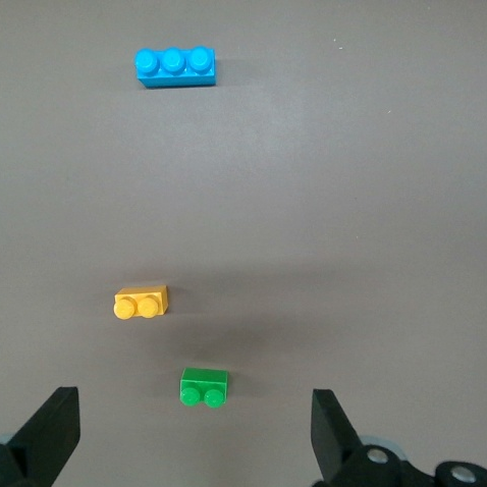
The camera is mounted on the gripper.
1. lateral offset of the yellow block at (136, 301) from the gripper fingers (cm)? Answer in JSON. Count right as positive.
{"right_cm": -10.4}
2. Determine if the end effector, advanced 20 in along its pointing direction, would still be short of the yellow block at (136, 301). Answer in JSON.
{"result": false}
